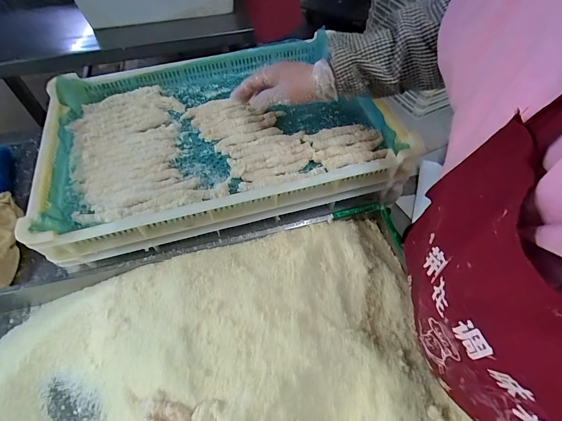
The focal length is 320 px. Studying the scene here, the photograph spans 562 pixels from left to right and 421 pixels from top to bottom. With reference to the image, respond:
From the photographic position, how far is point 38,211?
45.2 centimetres

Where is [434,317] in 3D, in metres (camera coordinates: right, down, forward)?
(0.131, 0.092, 0.275)

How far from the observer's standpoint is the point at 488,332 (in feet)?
0.733

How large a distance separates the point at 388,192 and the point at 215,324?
36.5 centimetres

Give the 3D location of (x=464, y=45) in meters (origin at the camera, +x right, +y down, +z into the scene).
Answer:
(0.179, -0.161, 0.313)

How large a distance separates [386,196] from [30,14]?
143.5cm

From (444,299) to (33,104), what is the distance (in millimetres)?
1571

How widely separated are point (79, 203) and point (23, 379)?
0.889ft

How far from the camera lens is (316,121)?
61.0 centimetres

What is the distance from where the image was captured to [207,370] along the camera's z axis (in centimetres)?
42.9

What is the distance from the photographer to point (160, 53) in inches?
39.95

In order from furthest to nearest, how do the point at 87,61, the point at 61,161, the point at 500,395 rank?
the point at 87,61
the point at 61,161
the point at 500,395

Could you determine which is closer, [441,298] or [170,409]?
[441,298]

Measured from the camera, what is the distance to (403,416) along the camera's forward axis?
1.324ft

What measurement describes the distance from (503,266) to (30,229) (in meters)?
0.512

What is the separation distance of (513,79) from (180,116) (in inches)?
21.20

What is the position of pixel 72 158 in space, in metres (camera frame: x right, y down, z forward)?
(-0.363, -0.091, 0.561)

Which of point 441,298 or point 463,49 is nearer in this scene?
point 441,298

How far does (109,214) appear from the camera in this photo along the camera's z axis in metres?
0.478

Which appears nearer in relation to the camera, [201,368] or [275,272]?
[201,368]

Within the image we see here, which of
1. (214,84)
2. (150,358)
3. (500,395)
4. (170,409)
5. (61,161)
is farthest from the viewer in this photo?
(214,84)

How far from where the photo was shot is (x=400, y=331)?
0.451 meters

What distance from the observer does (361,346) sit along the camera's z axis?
43.2cm
